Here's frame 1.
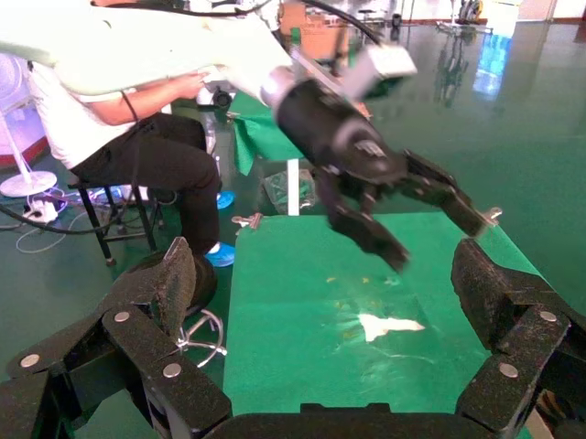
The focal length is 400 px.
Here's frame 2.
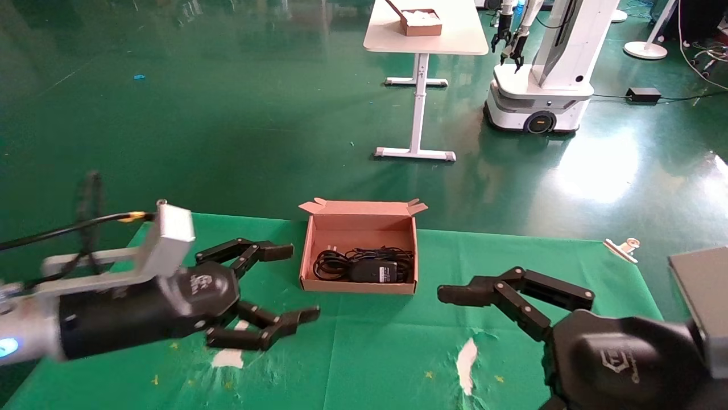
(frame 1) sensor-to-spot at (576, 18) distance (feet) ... 19.8
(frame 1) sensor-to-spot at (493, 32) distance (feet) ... 18.9
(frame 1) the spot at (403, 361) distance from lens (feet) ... 2.0
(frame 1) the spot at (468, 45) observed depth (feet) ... 17.8
